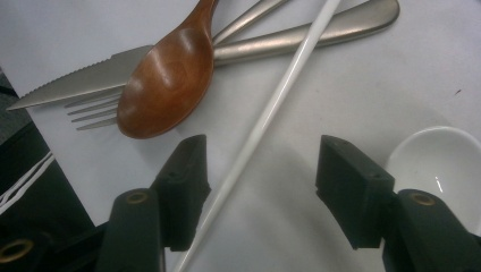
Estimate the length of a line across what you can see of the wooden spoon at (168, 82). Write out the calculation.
Actual span ≈ 6.8 cm
Opposite edges: (126, 135), (210, 31)
Apparent span = sqrt((210 - 126)^2 + (135 - 31)^2) = 134 px
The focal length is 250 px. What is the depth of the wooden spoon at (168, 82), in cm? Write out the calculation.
Depth = focal length * actual span / apparent span = 250 * 6.8 / 134 = 12.7 cm
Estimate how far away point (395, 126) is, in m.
0.125
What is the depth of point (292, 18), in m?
0.144
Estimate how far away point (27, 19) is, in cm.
17.1
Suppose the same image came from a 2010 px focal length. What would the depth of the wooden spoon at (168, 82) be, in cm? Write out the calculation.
Depth = focal length * actual span / apparent span = 2010 * 6.8 / 134 = 102.0 cm
